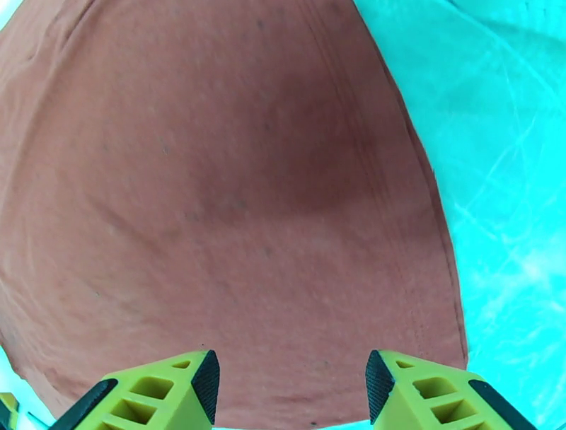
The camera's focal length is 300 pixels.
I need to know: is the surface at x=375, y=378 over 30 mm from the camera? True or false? True.
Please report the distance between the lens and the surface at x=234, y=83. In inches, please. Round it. 5 in.
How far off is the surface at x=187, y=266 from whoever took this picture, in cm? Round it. 15 cm.
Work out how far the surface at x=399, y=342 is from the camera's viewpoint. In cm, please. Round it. 14 cm.
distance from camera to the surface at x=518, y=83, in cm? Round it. 11 cm.
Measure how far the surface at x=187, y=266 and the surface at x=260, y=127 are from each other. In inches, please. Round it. 3 in.
